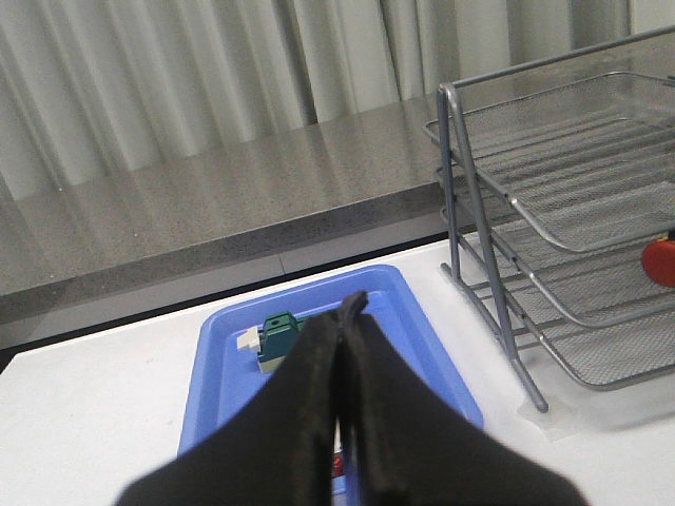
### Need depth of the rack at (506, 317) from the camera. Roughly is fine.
Close to 19 in.

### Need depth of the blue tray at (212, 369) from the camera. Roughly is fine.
Close to 23 in.

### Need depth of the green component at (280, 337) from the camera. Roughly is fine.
Close to 22 in.

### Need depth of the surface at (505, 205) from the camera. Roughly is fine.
Close to 16 in.

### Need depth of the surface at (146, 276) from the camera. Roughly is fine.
Close to 29 in.

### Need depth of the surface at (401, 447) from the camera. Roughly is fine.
Close to 3 in.

